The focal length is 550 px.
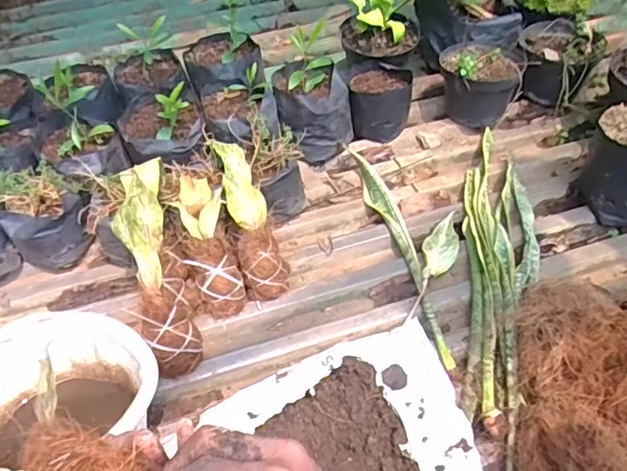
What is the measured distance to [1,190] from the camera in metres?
0.923

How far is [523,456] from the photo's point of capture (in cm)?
67.5

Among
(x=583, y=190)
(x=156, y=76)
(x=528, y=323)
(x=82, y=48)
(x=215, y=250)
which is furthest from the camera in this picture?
(x=82, y=48)

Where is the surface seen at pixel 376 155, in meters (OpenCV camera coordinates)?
(0.132, -0.168, 1.154)

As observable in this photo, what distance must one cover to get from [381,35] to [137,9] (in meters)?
0.773

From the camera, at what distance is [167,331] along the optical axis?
2.578 ft

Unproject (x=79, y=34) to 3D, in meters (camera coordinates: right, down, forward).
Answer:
(-0.631, -0.543, 1.477)

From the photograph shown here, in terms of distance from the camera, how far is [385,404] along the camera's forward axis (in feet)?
2.337

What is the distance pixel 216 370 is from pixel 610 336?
1.899ft

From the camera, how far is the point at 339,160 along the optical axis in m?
1.129

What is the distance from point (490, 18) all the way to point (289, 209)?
25.53 inches

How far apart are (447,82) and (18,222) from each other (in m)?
0.869

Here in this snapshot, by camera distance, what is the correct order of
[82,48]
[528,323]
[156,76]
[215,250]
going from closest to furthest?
[528,323] → [215,250] → [156,76] → [82,48]

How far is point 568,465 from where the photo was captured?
616mm

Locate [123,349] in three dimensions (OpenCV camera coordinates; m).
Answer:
(-0.242, 0.145, 0.699)

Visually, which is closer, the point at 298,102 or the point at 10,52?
the point at 298,102

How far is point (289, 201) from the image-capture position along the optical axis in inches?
38.82

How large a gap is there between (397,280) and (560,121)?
54.0 cm

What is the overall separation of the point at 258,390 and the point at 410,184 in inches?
20.11

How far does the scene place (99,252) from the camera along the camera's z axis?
100.7cm

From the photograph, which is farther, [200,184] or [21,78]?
[21,78]

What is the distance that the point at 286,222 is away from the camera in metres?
1.008
